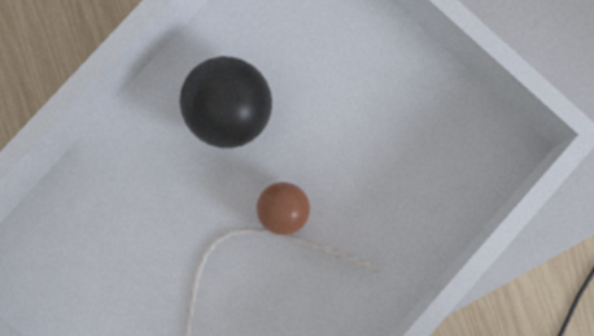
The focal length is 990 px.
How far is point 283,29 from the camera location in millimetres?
768

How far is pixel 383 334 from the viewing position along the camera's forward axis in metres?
0.74

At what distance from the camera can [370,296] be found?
746 millimetres

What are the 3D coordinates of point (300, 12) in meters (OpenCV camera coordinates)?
(0.003, -0.119, 0.769)

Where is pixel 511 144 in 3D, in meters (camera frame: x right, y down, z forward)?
(0.166, -0.018, 0.756)

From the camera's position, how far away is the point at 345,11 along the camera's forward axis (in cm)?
76.9

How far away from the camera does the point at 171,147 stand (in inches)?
29.93

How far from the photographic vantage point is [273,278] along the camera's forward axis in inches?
29.49

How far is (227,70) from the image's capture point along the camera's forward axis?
704 millimetres

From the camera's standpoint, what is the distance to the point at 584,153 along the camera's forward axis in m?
0.68

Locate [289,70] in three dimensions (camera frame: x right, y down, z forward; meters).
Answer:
(-0.005, -0.074, 0.765)

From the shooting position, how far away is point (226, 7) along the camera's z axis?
77.0 centimetres
